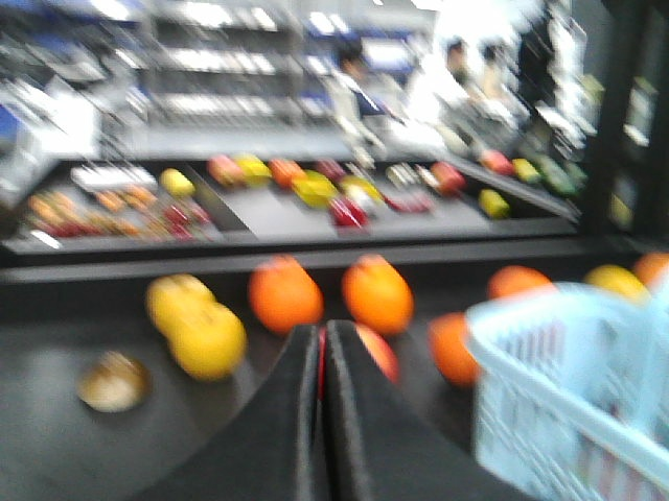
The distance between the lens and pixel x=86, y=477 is 46.3 cm.
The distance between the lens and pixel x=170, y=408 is 56.2 cm.
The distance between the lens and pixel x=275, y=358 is 67.0 cm.
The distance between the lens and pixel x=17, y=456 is 47.9 cm.
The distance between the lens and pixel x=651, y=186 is 101.5 cm.
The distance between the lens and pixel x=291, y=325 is 71.5 cm.
